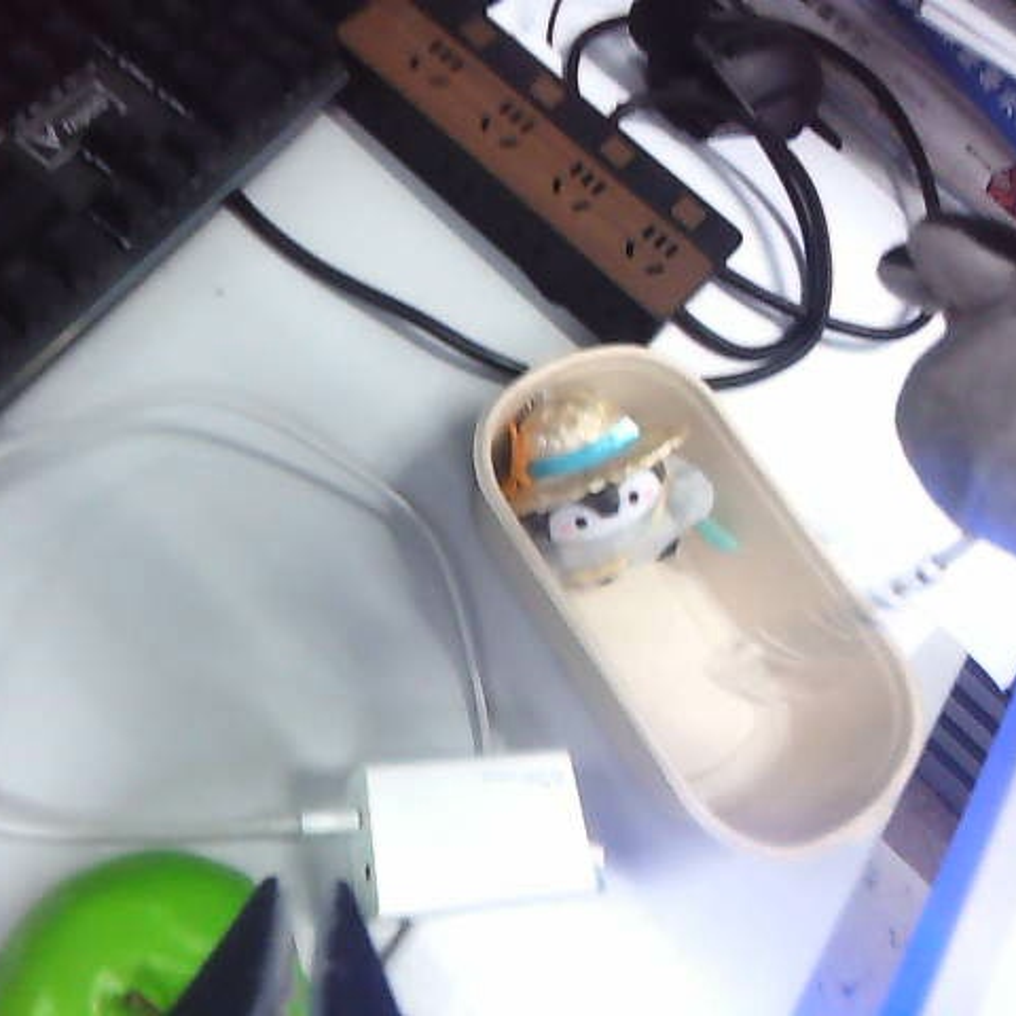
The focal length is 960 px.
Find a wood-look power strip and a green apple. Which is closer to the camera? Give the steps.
Wood-look power strip: pixel (608, 233), depth ≈ 41.2 cm
Green apple: pixel (115, 942), depth ≈ 21.3 cm
Compare the depths: 21.3 < 41.2
Closer to the camera: green apple
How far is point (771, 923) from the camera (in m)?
0.341
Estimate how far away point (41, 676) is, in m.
0.298
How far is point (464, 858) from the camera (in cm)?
28.1
